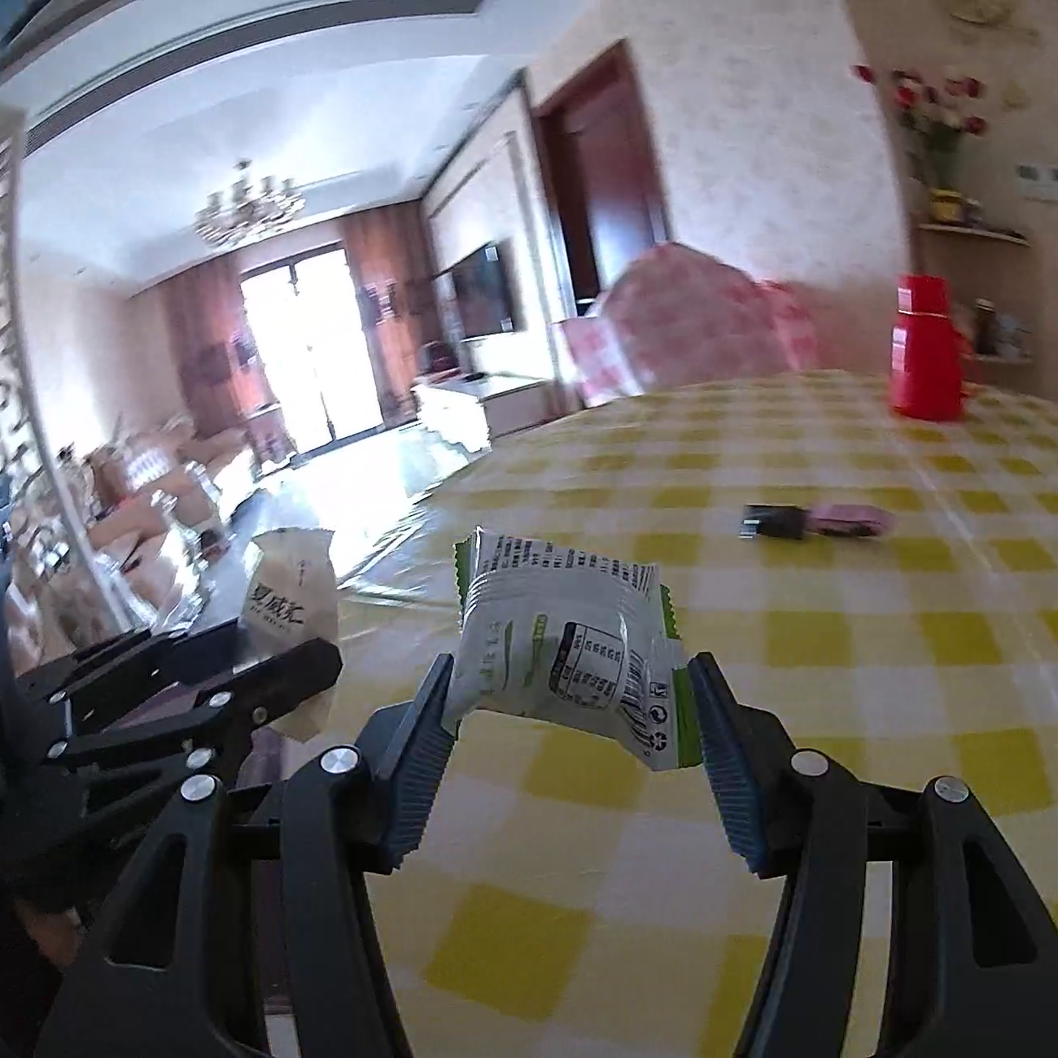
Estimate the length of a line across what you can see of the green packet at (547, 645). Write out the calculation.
Real size ≈ 5.3 cm
Edges: (462, 630), (686, 670)
Apparent size = √((686 − 462)² + (670 − 630)²) = 228 px
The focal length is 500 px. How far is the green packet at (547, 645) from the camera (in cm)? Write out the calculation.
Depth = focal length × real size / apparent size = 500 × 5.3 / 228 = 11.6 cm
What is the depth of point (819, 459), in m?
0.57
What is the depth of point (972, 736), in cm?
19.5
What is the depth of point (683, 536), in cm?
44.9
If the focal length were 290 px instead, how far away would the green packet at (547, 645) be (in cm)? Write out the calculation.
Depth = focal length × real size / apparent size = 290 × 5.3 / 228 = 6.7 cm
